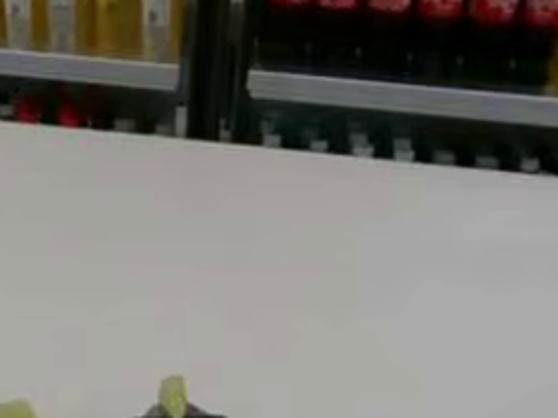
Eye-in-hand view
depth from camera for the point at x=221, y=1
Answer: 0.958 meters
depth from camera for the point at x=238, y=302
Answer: 0.399 meters
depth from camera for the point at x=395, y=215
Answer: 0.519 meters
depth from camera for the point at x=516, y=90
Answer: 1.111 meters
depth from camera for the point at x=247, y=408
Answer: 0.324 meters
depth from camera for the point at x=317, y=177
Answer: 0.562 meters
